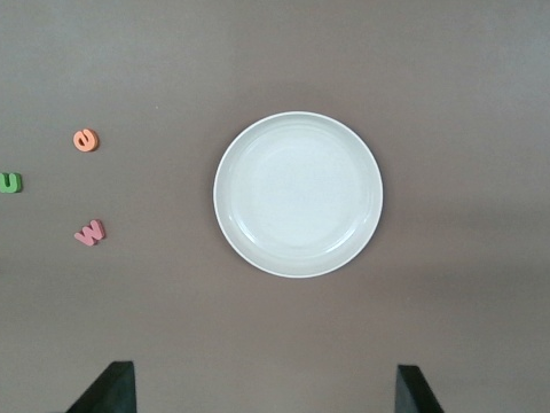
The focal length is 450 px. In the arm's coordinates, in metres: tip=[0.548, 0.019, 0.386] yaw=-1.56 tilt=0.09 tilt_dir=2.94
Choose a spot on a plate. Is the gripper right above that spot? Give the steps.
Plate: pixel (299, 181)
Where the gripper would land: (292, 198)
Error right in the image ~ 0.009 m
Error up in the image ~ 0.021 m
Image right, in the arm's axes = (cos(yaw), sin(yaw)) = (cos(-1.56), sin(-1.56)) = (0.011, -1.000)
Image up, in the arm's axes = (-sin(yaw), cos(yaw)) = (1.000, 0.011)
Move = error right * image right + error up * image up = 0.009 * (0.011, -1.000) + 0.021 * (1.000, 0.011) = (0.021, -0.009) m
New position = tip + move = (0.548, 0.019) + (0.021, -0.009) = (0.569, 0.010) m
Distance to move = sqrt(0.021**2 + (-0.009)**2) = 0.023 m
Lined up (within 0.02 m)? 0.023 >= 0.02, so no
